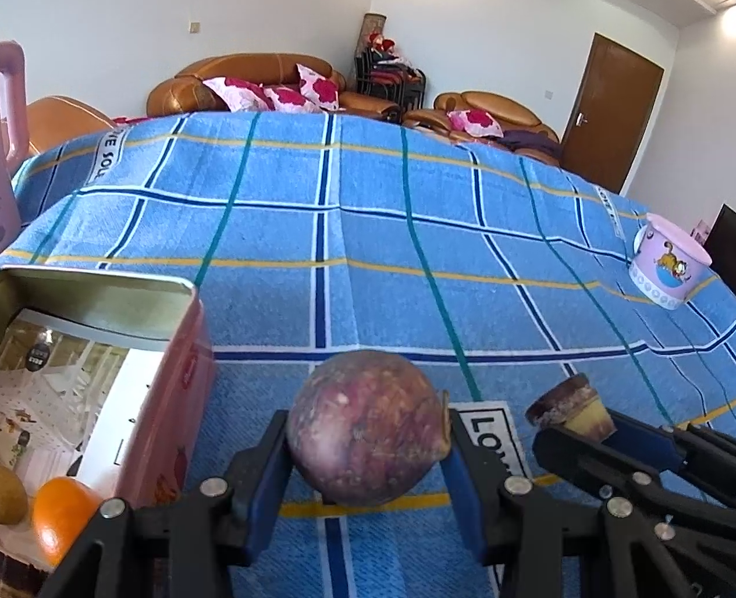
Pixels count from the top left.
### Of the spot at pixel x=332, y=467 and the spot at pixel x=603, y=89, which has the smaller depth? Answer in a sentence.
Comparing how far the spot at pixel x=332, y=467 and the spot at pixel x=603, y=89 are from the camera, the nearer is the spot at pixel x=332, y=467.

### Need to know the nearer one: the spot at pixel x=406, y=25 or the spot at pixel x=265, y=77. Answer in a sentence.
Looking at the spot at pixel x=406, y=25 and the spot at pixel x=265, y=77, what sits nearer the lens is the spot at pixel x=265, y=77.

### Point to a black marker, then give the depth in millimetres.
I can't spot any black marker.

